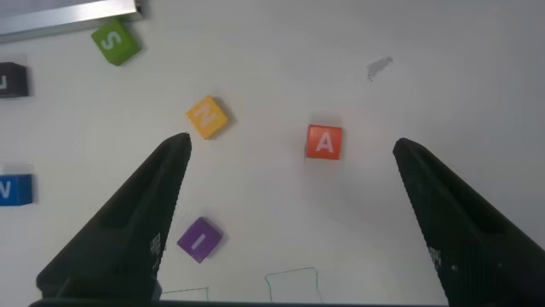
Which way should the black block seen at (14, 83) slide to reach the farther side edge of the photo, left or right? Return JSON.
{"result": "right"}

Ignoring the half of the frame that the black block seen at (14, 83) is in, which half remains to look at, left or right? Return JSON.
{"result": "right"}

